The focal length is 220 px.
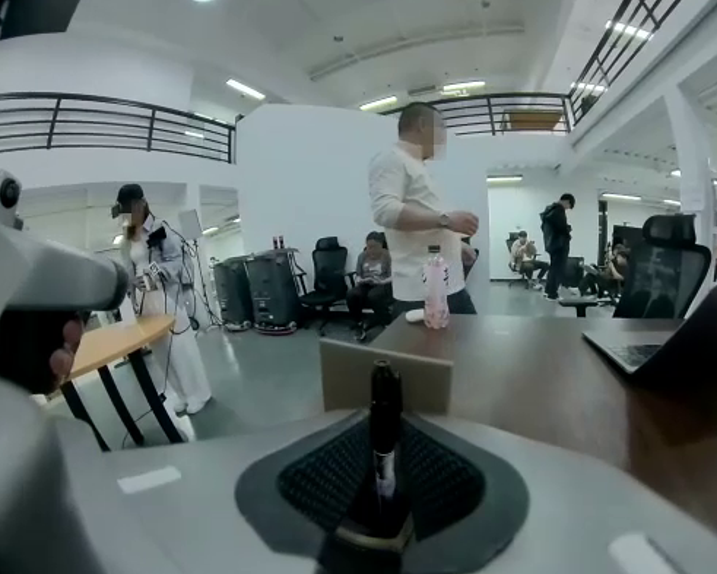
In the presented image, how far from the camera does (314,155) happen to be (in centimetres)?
285.2

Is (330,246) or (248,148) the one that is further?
(248,148)

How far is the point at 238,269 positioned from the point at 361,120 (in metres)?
2.58

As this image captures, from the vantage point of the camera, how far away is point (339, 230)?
2.87m

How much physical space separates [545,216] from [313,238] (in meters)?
3.46

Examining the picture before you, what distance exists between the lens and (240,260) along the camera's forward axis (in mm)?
3060

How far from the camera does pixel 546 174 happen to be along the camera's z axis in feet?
10.65

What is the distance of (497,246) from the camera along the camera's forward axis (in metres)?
4.00

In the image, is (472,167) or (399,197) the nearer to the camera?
(399,197)

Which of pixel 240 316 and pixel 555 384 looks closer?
pixel 555 384

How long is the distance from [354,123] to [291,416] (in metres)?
3.22

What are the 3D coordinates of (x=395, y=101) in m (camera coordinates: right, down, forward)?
(0.848, -5.274, 5.225)

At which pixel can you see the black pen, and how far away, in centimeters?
(384, 422), 9.4 centimeters

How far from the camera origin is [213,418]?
1.30m

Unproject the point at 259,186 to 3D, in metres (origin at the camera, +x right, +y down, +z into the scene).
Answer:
(-1.626, -1.622, 3.363)

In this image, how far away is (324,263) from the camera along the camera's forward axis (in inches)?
117.64

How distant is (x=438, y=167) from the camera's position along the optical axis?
2.23 m

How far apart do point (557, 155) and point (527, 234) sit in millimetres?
1629
